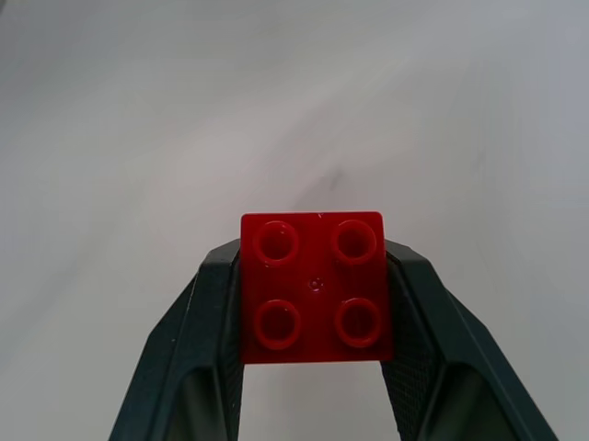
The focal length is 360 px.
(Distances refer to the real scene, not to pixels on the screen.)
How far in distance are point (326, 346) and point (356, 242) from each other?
2.3cm

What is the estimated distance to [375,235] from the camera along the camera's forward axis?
0.08 m

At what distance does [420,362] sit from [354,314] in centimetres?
1.7

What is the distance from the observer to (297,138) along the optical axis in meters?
0.17

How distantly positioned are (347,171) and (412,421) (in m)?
0.11

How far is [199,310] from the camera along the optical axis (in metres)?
0.07

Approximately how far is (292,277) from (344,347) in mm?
18

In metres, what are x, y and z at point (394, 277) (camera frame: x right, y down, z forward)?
(0.022, 0.012, 0.074)

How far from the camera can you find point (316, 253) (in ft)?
0.26

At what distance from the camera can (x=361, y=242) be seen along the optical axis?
0.08m

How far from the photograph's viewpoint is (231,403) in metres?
0.07

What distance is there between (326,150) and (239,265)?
0.339 feet

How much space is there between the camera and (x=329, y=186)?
0.16m

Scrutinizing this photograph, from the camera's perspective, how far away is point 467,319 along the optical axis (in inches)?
2.50

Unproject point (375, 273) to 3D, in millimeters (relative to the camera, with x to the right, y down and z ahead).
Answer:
(19, 12, 78)

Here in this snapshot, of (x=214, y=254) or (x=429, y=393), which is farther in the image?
(x=214, y=254)

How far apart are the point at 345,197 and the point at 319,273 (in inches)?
3.36

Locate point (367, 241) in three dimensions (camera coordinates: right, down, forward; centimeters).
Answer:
(1.7, 0.5, 7.9)

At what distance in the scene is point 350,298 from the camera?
0.08 m
